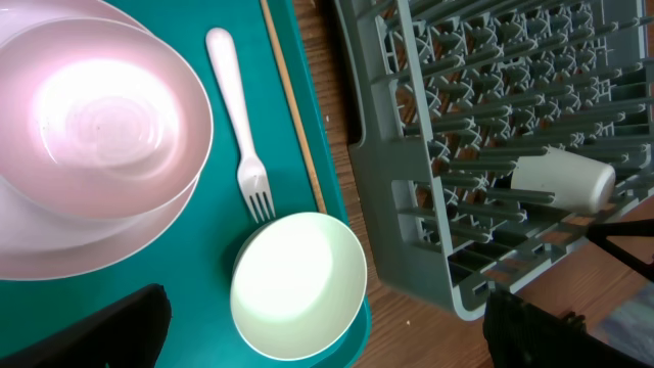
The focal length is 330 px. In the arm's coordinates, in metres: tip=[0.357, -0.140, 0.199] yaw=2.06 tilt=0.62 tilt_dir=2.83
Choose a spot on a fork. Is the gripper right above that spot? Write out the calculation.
Fork: pixel (250, 173)
Going straight down, the gripper lands at: (215, 215)
Error right in the picture ≈ 0.028 m
Error up in the picture ≈ 0.035 m
Picture right, in the arm's axes = (cos(yaw), sin(yaw)) = (cos(2.06), sin(2.06)) = (-0.470, 0.883)
Picture up, in the arm's axes = (-sin(yaw), cos(yaw)) = (-0.883, -0.470)
Move = error right · picture right + error up · picture up = 0.028 · (-0.470, 0.883) + 0.035 · (-0.883, -0.470) = (-0.044, 0.008) m
Goal = tip + move = (0.357, -0.140) + (-0.044, 0.008) = (0.313, -0.132) m
Distance to move = √((-0.044)² + 0.008²) = 0.045 m
Lined up (within 0.02 m)? 0.045 ≥ 0.02, so no
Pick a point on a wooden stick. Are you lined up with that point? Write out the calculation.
Wooden stick: pixel (319, 202)
Going straight down, the gripper lands at: (215, 215)
Error right in the picture ≈ 0.094 m
Error up in the picture ≈ 0.008 m
Picture right, in the arm's axes = (cos(yaw), sin(yaw)) = (cos(2.06), sin(2.06)) = (-0.470, 0.883)
Picture up, in the arm's axes = (-sin(yaw), cos(yaw)) = (-0.883, -0.470)
Move = error right · picture right + error up · picture up = 0.094 · (-0.470, 0.883) + 0.008 · (-0.883, -0.470) = (-0.051, 0.079) m
Goal = tip + move = (0.357, -0.140) + (-0.051, 0.079) = (0.306, -0.061) m
Distance to move = √((-0.051)² + 0.079²) = 0.094 m
Lined up (within 0.02 m)? 0.094 ≥ 0.02, so no
